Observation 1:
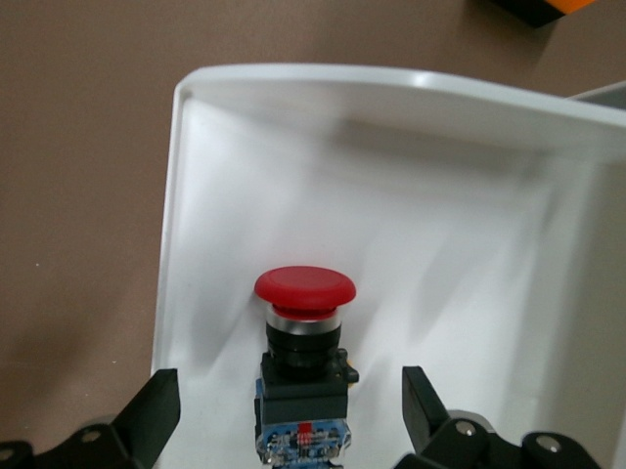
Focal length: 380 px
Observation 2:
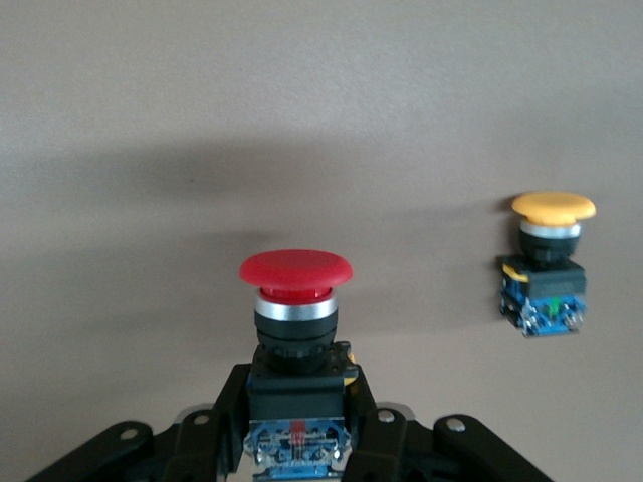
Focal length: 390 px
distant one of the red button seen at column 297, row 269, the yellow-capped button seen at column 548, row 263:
The yellow-capped button.
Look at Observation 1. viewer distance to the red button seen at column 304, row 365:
151mm.
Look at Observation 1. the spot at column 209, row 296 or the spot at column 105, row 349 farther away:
The spot at column 105, row 349.
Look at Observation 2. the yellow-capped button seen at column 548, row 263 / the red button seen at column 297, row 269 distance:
153mm.
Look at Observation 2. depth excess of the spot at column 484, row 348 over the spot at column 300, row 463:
115mm.
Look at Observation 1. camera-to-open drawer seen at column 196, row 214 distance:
153mm.
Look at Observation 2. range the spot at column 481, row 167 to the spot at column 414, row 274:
72mm.
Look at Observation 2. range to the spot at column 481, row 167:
216mm.
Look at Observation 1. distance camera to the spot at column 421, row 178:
171mm.
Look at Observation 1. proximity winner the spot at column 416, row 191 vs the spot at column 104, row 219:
The spot at column 416, row 191.
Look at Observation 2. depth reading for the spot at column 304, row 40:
192mm.
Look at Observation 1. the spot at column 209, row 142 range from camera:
148mm.
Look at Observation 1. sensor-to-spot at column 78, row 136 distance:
274mm.
